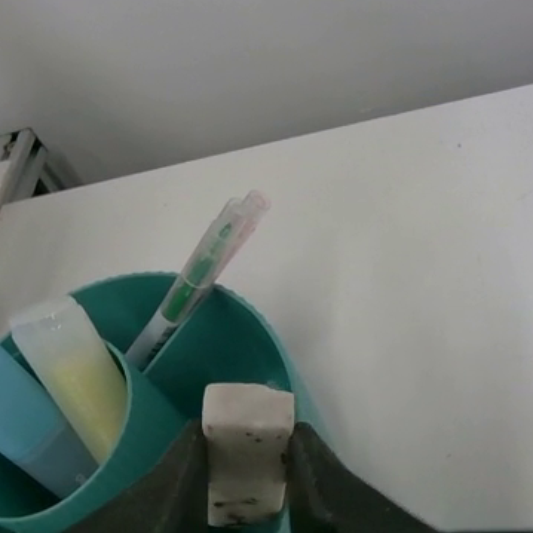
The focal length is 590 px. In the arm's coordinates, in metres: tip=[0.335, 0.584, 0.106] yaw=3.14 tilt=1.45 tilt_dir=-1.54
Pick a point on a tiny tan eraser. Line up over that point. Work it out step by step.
Tiny tan eraser: at (247, 416)
Where the gripper would land: (249, 437)
Gap right in the image ≈ 0.004 m
Gap up in the image ≈ -0.001 m
Image right, in the arm's axes = (cos(yaw), sin(yaw)) = (cos(3.14), sin(3.14)) = (-1.000, 0.002)
Image up, in the arm's axes = (-sin(yaw), cos(yaw)) = (-0.002, -1.000)
Move = gap right × image right + gap up × image up = 0.004 × (-1.000, 0.002) + (-0.001) × (-0.002, -1.000) = (-0.004, 0.001) m
New position = tip + move = (0.335, 0.584) + (-0.004, 0.001) = (0.331, 0.585) m
Length of the move = √((-0.004)² + 0.001²) = 0.004 m
Lined up before the move (within 0.02 m)? 0.004 < 0.02, so yes
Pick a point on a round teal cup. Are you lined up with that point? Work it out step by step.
Round teal cup: at (224, 345)
Where the gripper would land: (249, 437)
Gap right in the image ≈ -0.022 m
Gap up in the image ≈ 0.058 m
Image right, in the arm's axes = (cos(yaw), sin(yaw)) = (cos(3.14), sin(3.14)) = (-1.000, 0.002)
Image up, in the arm's axes = (-sin(yaw), cos(yaw)) = (-0.002, -1.000)
Move = gap right × image right + gap up × image up = -0.022 × (-1.000, 0.002) + 0.058 × (-0.002, -1.000) = (0.022, -0.058) m
New position = tip + move = (0.335, 0.584) + (0.022, -0.058) = (0.357, 0.526) m
Length of the move = √(0.022² + (-0.058)²) = 0.062 m
Lined up (within 0.02 m)? 0.062 ≥ 0.02, so no
